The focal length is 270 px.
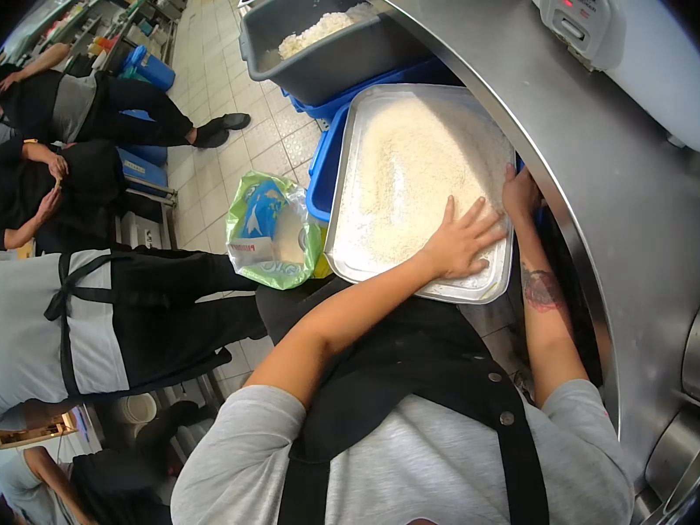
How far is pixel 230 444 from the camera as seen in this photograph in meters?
0.157

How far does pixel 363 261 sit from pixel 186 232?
4.636ft

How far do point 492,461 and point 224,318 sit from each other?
0.828 metres

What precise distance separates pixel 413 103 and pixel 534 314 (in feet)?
1.557

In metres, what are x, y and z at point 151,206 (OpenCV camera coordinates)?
(-1.267, -0.381, 1.367)

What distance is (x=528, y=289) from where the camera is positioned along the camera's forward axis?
0.345m

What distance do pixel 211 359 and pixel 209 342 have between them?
5.8cm

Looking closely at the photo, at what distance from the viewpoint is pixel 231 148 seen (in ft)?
4.706

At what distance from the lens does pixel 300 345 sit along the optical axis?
0.906 feet

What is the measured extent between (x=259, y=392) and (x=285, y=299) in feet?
1.369

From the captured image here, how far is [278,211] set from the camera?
0.946m

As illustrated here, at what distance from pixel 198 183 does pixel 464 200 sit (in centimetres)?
162.6

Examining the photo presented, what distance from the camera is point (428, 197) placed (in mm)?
488

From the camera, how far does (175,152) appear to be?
5.314 ft

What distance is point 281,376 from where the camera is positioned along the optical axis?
244mm

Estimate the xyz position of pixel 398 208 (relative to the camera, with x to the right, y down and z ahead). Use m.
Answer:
(0.095, -0.105, 0.515)

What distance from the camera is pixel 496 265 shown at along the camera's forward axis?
17.73 inches

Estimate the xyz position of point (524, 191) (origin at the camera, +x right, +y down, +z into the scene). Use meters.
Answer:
(0.298, -0.126, 0.382)
